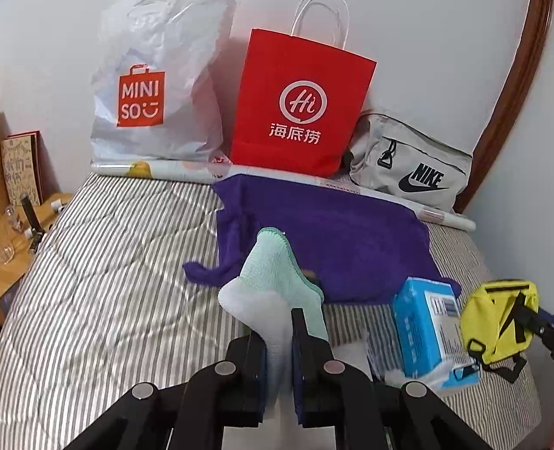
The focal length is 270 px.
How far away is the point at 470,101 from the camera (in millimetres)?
545

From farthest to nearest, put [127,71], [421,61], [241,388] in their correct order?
[421,61], [127,71], [241,388]

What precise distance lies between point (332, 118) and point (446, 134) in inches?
16.39

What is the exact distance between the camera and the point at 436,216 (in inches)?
21.33

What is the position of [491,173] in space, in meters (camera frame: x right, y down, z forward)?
(0.666, -0.177, 0.621)

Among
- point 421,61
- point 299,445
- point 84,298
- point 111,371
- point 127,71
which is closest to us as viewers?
point 299,445

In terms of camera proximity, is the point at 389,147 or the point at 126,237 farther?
the point at 389,147

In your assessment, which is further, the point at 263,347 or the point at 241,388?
the point at 263,347

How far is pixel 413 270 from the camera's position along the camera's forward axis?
1.314ft

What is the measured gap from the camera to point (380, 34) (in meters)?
0.45

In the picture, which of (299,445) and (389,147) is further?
(389,147)

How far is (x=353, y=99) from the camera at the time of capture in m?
0.44

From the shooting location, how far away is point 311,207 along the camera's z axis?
1.497ft

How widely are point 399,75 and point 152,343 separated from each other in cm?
69.7

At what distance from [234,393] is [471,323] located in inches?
8.17

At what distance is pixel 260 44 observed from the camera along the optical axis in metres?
0.37

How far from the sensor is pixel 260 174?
0.45 m

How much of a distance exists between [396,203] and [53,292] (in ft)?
1.96

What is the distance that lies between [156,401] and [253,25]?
0.58 meters

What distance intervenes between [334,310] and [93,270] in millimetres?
319

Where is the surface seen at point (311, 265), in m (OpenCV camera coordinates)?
(0.048, 0.056, 0.364)

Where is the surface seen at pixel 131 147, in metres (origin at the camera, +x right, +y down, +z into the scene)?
(-0.250, -0.139, 0.398)

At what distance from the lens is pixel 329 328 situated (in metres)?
0.30
